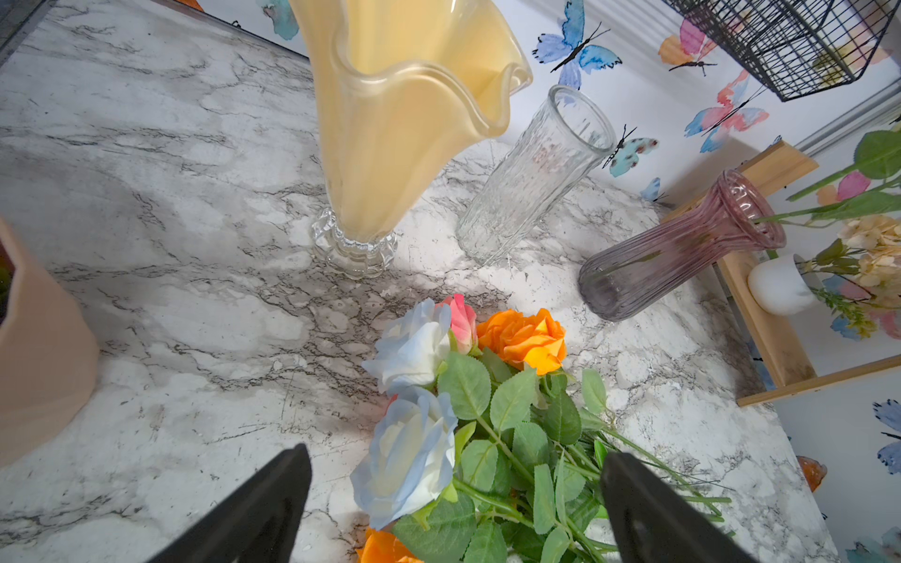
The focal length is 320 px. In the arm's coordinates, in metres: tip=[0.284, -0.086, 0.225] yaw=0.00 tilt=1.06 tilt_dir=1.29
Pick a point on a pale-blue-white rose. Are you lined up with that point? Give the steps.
Pale-blue-white rose: at (401, 475)
Where the gripper would land if it went straight down: (370, 473)
Gap right in the image ≈ 0.014 m
Gap up in the image ≈ -0.001 m
Image right, in the arm's axes = (cos(yaw), sin(yaw)) = (cos(0.00), sin(0.00)) = (1.000, 0.000)
Image up, in the arm's axes = (-sin(yaw), cos(yaw)) = (0.000, 1.000)
Move = gap right × image right + gap up × image up = 0.014 × (1.000, 0.000) + (-0.001) × (0.000, 1.000) = (0.014, -0.001) m
Goal = tip + move = (0.284, -0.086) + (0.014, -0.001) = (0.298, -0.087) m
Length of the move = √(0.014² + (-0.001)²) = 0.014 m
Lined up (within 0.02 m)? 0.014 < 0.02, so yes
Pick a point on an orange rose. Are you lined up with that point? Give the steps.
Orange rose: at (523, 338)
Where the gripper would land if it went straight down: (370, 473)
Gap right in the image ≈ 0.128 m
Gap up in the image ≈ 0.102 m
Image right, in the arm's axes = (cos(yaw), sin(yaw)) = (cos(0.00), sin(0.00)) = (1.000, 0.000)
Image up, in the arm's axes = (-sin(yaw), cos(yaw)) = (0.000, 1.000)
Move = gap right × image right + gap up × image up = 0.128 × (1.000, 0.000) + 0.102 × (0.000, 1.000) = (0.128, 0.102) m
Goal = tip + move = (0.284, -0.086) + (0.128, 0.102) = (0.412, 0.016) m
Length of the move = √(0.128² + 0.102²) = 0.164 m
Lined up (within 0.02 m)? 0.164 ≥ 0.02, so no
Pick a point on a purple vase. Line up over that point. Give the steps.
Purple vase: at (630, 274)
Where the gripper would land if it went straight down: (370, 473)
Gap right in the image ≈ 0.312 m
Gap up in the image ≈ 0.216 m
Image right, in the arm's axes = (cos(yaw), sin(yaw)) = (cos(0.00), sin(0.00)) = (1.000, 0.000)
Image up, in the arm's axes = (-sin(yaw), cos(yaw)) = (0.000, 1.000)
Move = gap right × image right + gap up × image up = 0.312 × (1.000, 0.000) + 0.216 × (0.000, 1.000) = (0.312, 0.216) m
Goal = tip + move = (0.284, -0.086) + (0.312, 0.216) = (0.596, 0.130) m
Length of the move = √(0.312² + 0.216²) = 0.379 m
Already lined up (within 0.02 m)? 0.379 ≥ 0.02, so no
